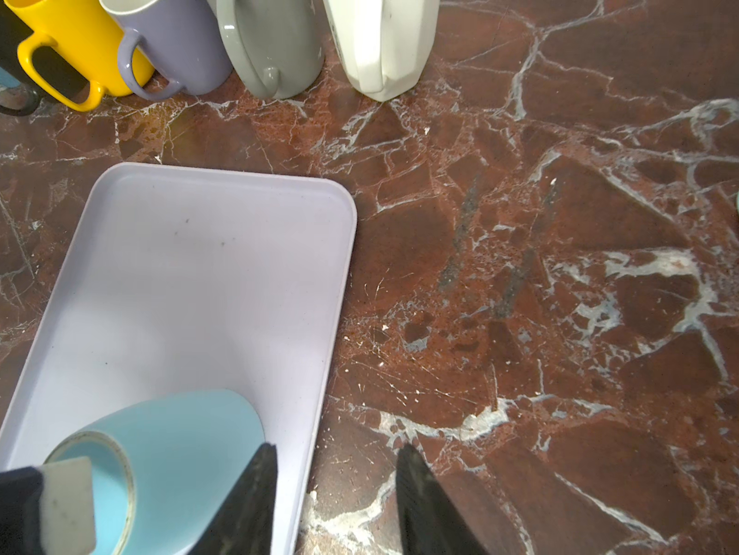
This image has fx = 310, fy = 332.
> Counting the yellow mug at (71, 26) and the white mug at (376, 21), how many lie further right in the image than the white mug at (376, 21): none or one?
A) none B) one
A
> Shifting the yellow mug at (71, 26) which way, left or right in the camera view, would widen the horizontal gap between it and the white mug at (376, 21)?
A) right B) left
B
